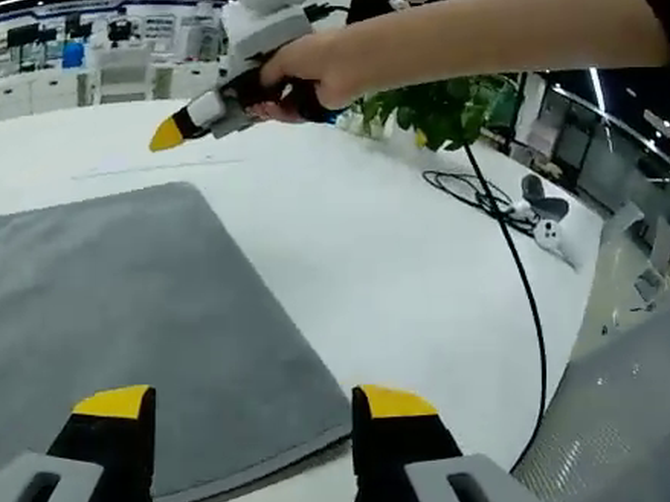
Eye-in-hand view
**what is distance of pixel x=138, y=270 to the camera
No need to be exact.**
about 25 cm

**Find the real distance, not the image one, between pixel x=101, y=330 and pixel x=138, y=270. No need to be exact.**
about 8 cm

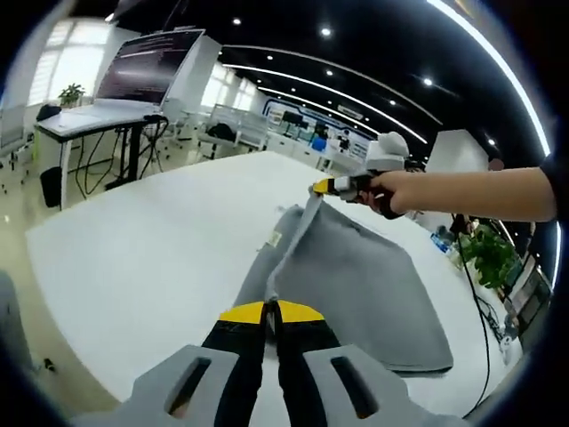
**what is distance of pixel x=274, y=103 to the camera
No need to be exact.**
about 531 cm

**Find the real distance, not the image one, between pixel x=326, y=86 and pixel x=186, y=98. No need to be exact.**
about 366 cm

